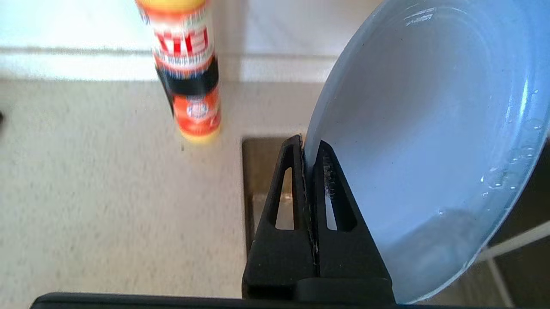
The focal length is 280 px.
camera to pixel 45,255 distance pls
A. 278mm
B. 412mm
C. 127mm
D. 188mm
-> A
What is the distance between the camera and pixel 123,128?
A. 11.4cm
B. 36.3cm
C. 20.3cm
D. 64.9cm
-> B
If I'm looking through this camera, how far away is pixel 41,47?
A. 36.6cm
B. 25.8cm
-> A
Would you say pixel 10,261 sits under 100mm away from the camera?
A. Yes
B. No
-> B
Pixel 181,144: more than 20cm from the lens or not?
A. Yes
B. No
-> A
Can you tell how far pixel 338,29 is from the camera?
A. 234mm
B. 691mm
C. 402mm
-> C
